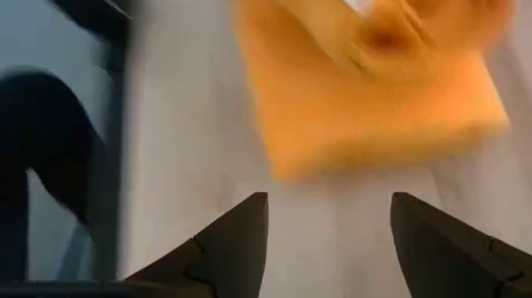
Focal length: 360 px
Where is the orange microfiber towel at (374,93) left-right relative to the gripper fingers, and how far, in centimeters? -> 1.5 centimeters right, approximately.
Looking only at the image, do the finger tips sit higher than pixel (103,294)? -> Yes.
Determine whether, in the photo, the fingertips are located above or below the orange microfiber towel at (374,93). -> In the photo, the fingertips are below the orange microfiber towel at (374,93).
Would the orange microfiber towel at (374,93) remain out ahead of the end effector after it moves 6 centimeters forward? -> no
